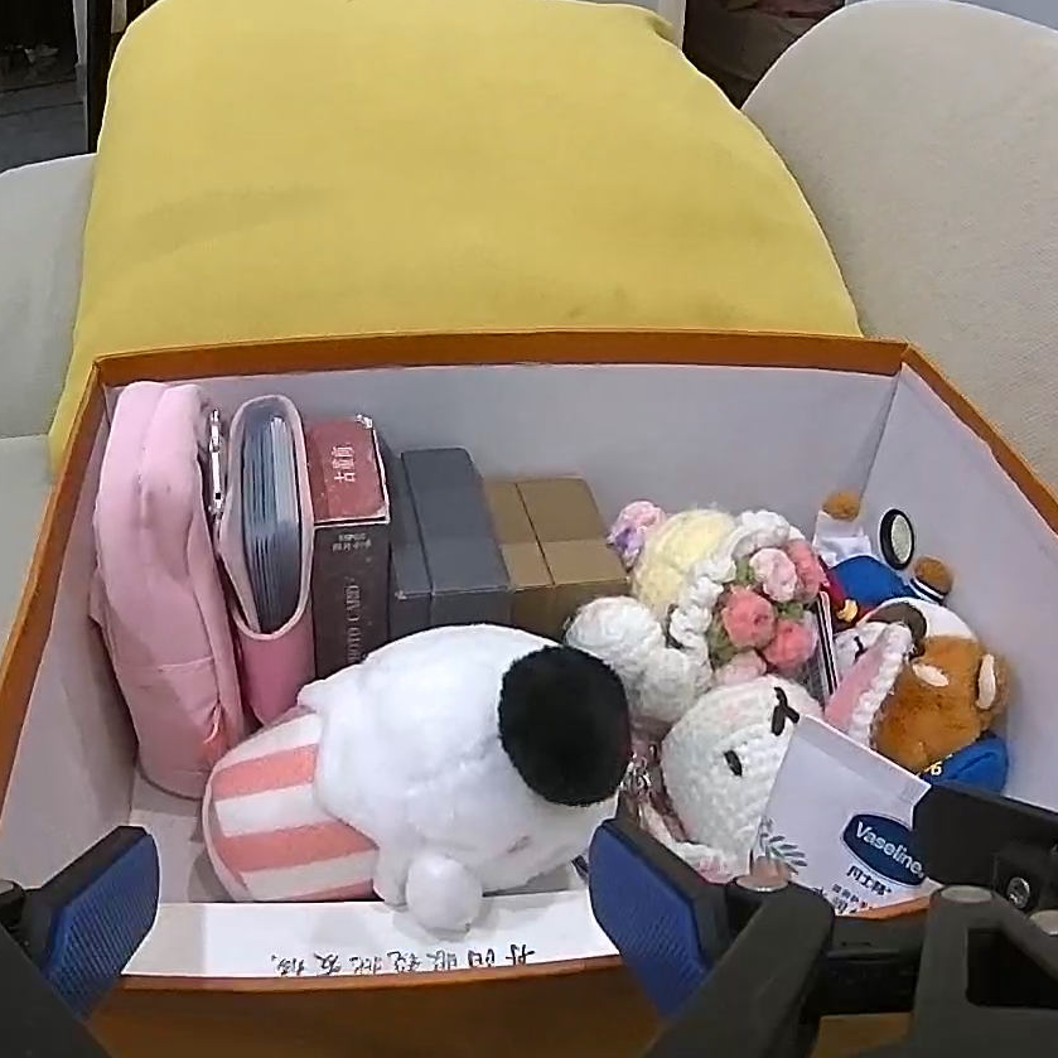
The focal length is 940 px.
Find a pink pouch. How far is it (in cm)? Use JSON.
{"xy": [155, 585], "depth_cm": 21.3}
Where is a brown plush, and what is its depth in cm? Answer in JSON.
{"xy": [943, 705], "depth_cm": 24.5}
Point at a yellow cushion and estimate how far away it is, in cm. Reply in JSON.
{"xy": [439, 169], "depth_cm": 41.4}
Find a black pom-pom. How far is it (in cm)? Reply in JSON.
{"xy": [564, 728], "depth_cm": 20.0}
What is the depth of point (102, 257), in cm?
40.6
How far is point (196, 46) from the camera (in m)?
0.44
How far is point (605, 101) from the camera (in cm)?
43.8
